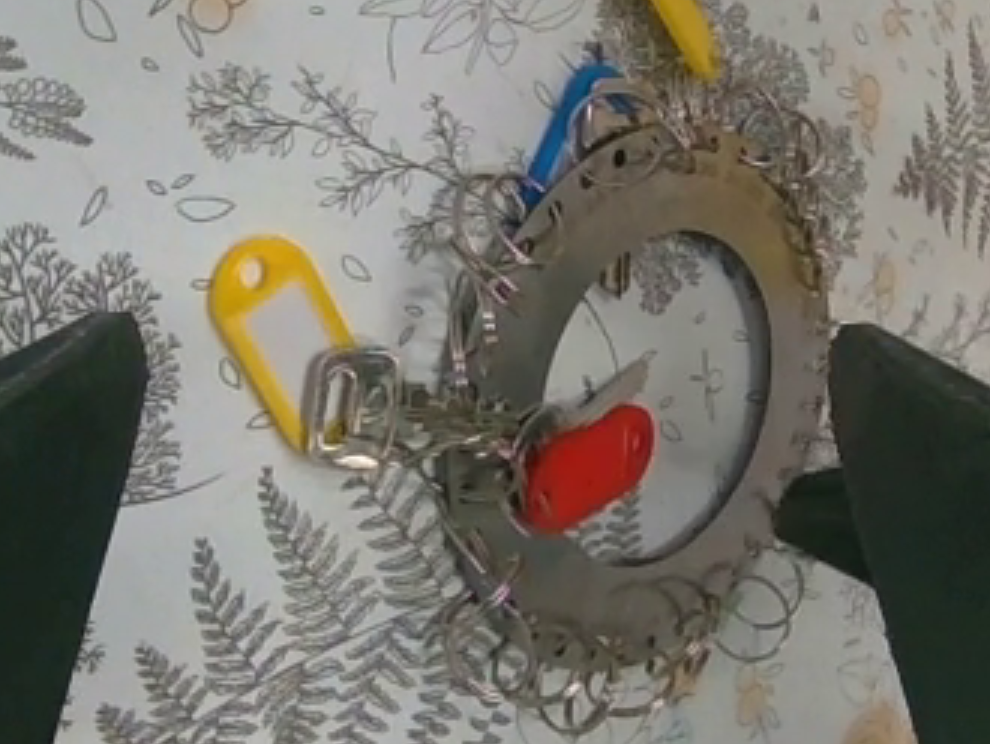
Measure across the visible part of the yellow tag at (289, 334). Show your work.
Actual size ≈ 2.2 cm
Endpoints: (241, 364), (335, 306)
Size in the image = √((335 - 241)² + (364 - 306)²) = 110 px
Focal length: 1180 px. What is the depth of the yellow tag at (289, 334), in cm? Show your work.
Distance from the camera = focal length · actual size / size in the image = 1180 · 2.2 / 110 = 23.6 cm
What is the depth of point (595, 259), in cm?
27.8
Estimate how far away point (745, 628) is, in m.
0.338
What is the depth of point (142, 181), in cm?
20.8
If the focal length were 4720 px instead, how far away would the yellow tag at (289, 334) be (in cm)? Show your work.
Distance from the camera = focal length · actual size / size in the image = 4720 · 2.2 / 110 = 94.4 cm
